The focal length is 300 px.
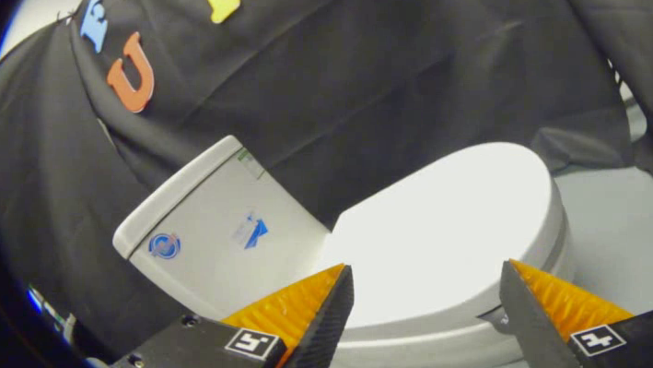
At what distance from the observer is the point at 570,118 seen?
762 mm

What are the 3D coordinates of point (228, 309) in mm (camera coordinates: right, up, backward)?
(-177, -229, -420)

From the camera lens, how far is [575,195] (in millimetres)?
728

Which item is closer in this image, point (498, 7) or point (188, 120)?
point (498, 7)

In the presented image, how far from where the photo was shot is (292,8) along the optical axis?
0.803m

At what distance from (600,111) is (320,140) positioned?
1058 mm

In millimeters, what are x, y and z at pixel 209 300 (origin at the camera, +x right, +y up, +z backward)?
(-202, -206, -404)

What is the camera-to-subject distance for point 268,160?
117.1 cm

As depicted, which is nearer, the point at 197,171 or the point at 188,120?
the point at 197,171

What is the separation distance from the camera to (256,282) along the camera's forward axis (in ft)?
1.613

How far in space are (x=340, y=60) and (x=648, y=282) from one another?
3.735 ft

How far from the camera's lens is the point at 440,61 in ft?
2.720

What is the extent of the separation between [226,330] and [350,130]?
1010mm

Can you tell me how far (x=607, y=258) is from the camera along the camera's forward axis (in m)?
0.463

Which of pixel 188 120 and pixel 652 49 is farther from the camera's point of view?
pixel 188 120

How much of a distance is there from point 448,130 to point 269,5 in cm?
81.2

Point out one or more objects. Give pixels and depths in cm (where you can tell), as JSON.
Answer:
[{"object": "toilet lid", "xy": [444, 230]}, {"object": "toilet tank", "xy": [218, 230], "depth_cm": 49.7}]

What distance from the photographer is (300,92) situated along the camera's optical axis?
98.6 centimetres
